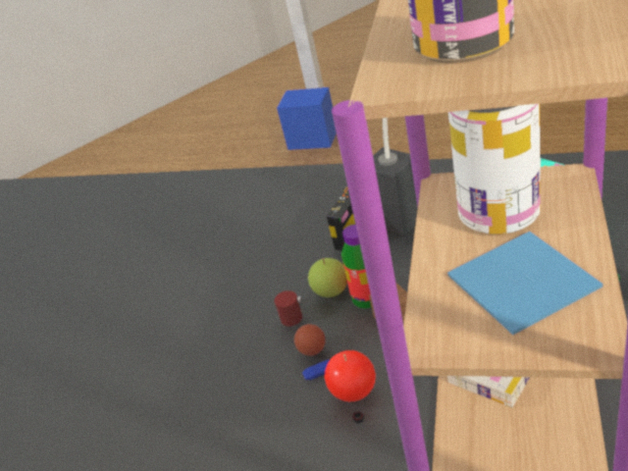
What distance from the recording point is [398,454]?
0.810 metres

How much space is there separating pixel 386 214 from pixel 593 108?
461 millimetres

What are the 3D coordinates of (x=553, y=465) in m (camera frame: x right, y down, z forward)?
(0.259, 0.248, 0.751)

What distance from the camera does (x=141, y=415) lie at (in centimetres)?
93.7

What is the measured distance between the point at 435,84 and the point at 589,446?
20.20 inches

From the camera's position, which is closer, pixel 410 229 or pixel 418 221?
pixel 418 221

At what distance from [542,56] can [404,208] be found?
2.195 ft

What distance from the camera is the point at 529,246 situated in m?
0.658

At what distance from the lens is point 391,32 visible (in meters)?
0.510

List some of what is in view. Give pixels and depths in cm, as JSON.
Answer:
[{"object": "tile", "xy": [523, 282], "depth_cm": 62.4}, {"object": "plug", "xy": [315, 370], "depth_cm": 92.8}, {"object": "jar", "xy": [497, 167], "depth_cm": 63.2}]

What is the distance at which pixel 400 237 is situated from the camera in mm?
1121

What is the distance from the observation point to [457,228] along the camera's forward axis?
0.708m

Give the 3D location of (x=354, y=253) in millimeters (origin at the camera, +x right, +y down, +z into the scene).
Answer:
(56, 25, 955)

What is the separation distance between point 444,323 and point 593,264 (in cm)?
14.7

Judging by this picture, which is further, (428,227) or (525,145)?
(428,227)

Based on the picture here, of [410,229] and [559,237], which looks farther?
[410,229]

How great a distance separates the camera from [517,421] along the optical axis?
2.633 ft

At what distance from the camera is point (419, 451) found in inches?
25.14
